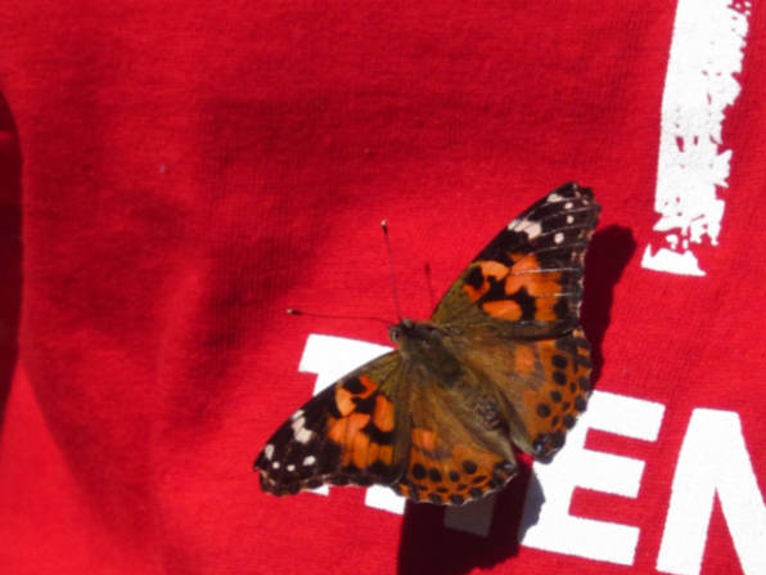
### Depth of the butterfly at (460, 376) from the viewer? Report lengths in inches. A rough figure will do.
6

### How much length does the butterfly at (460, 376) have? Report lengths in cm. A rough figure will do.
5

